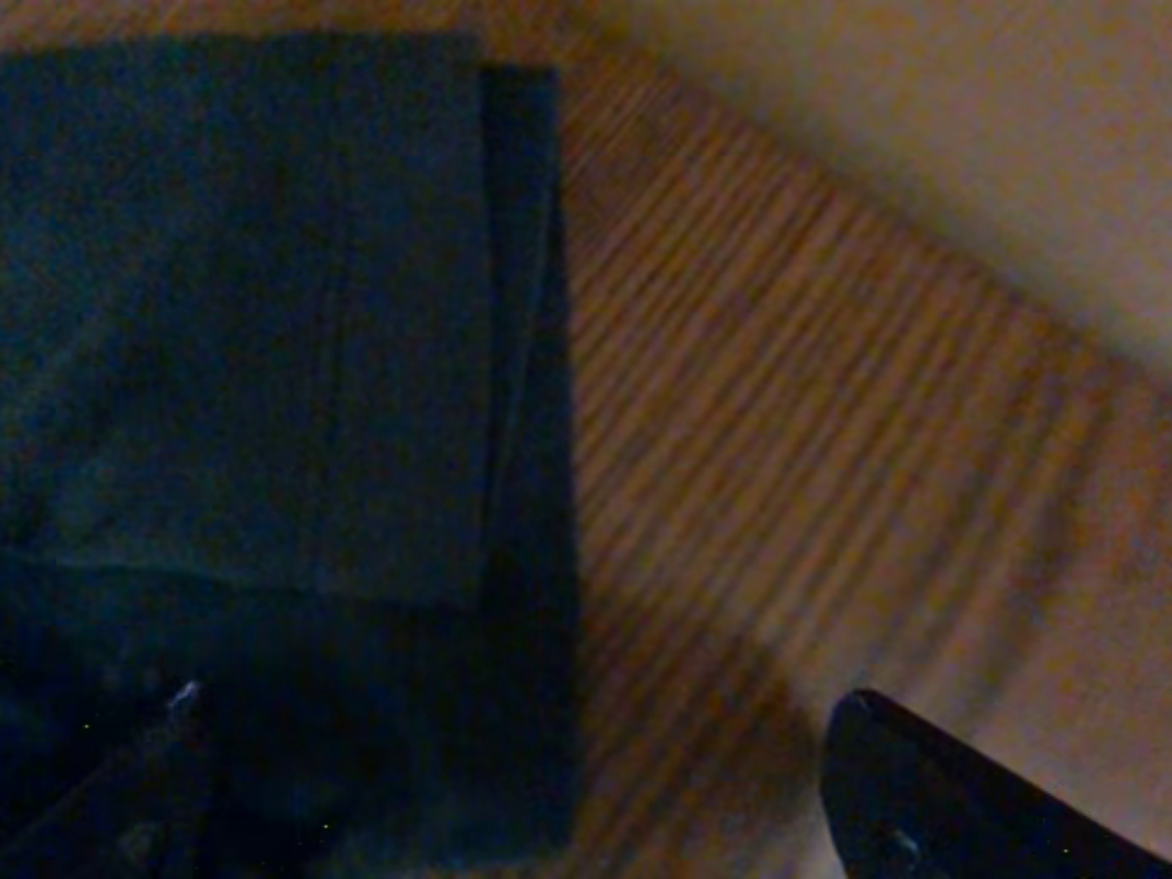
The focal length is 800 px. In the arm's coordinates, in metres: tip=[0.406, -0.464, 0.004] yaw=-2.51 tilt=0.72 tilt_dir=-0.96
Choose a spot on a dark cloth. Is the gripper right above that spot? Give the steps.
Dark cloth: pixel (159, 303)
Where the gripper would land: (515, 724)
Error right in the picture ≈ -0.052 m
Error up in the picture ≈ 0.057 m
Picture right, in the arm's axes = (cos(yaw), sin(yaw)) = (cos(-2.51), sin(-2.51)) = (-0.807, -0.590)
Picture up, in the arm's axes = (-sin(yaw), cos(yaw)) = (0.590, -0.807)
Move = error right × picture right + error up × picture up = -0.052 × (-0.807, -0.590) + 0.057 × (0.590, -0.807) = (0.076, -0.015) m
Goal = tip + move = (0.406, -0.464) + (0.076, -0.015) = (0.482, -0.479) m
Distance to move = √(0.076² + (-0.015)²) = 0.077 m
Lined up (within 0.02 m)? 0.077 ≥ 0.02, so no
